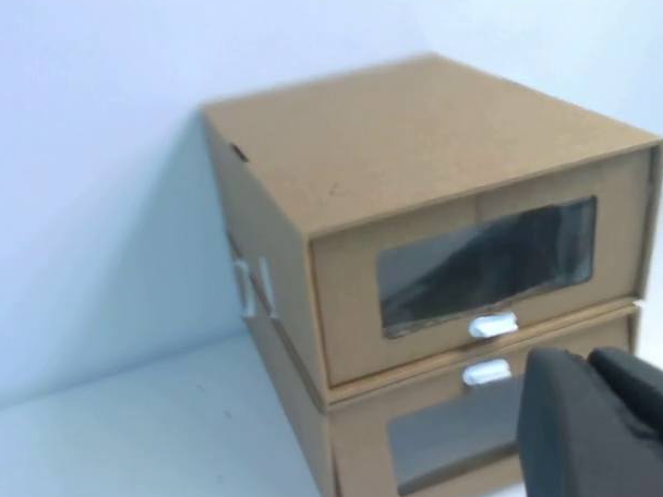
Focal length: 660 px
Determine whether the shoe box @ (416, 161) is located at a distance greater than 1 m from the camera.
Answer:
nope
How much distance lies between the shoe box @ (416, 161) and the spot at pixel (359, 376), point to point, in m?
Answer:
0.165 m
Which is the far one, the spot at pixel (623, 380) or the spot at pixel (163, 375)?
Answer:
the spot at pixel (163, 375)
What's the additional depth of the spot at pixel (556, 233) compared with the spot at pixel (610, 396), in m?
Answer:
0.417 m
Need depth of the spot at pixel (359, 376) from the camera. Answer in m.
Answer:
0.483 m
Please tell me the depth of the spot at pixel (531, 257) as seen from the camera. Answer in m.
Answer:
0.516 m
Judge whether the spot at pixel (315, 347) lies more than 0.2 m away from the camera.
Answer:
yep
